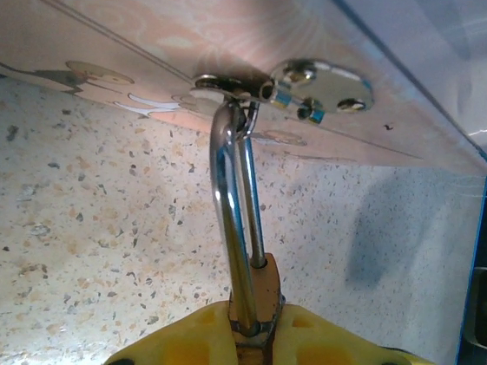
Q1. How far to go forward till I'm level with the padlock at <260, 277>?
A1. 0.6 cm.

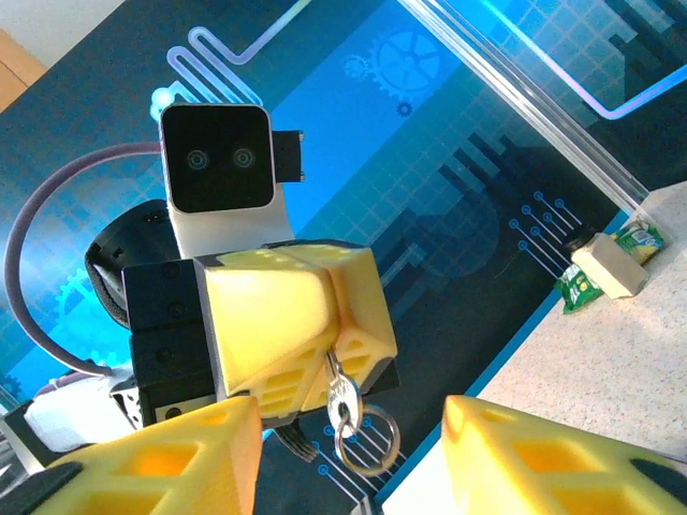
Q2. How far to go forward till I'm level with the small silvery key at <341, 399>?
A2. 0.6 cm.

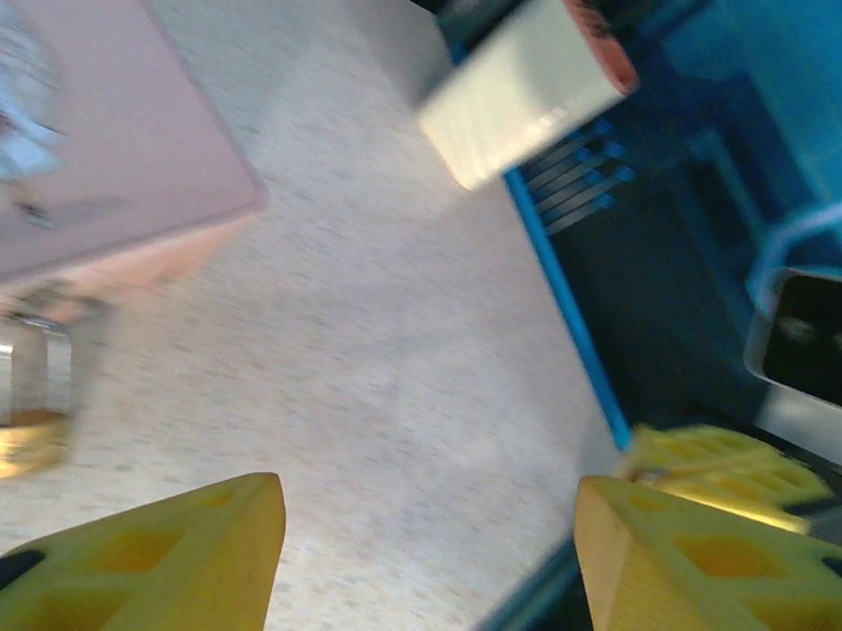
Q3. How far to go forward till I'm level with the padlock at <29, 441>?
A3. 10.6 cm.

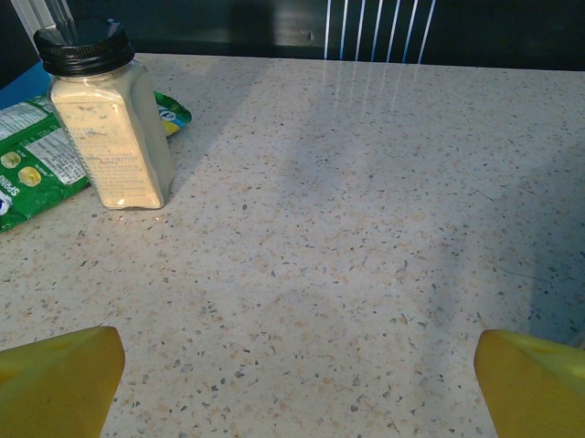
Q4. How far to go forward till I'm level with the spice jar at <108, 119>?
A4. 11.9 cm.

